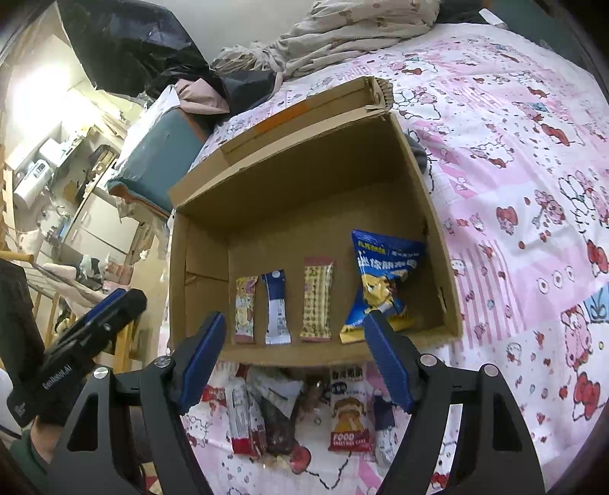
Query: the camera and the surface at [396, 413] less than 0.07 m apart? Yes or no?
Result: no
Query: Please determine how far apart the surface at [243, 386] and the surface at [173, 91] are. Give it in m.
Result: 1.072
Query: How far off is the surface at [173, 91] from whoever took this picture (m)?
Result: 0.722
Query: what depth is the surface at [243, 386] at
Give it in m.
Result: 0.248
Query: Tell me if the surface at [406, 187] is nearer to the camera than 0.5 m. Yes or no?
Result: yes
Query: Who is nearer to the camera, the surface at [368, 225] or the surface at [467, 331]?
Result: surface at [467, 331]
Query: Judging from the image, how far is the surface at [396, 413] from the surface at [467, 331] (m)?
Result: 0.101
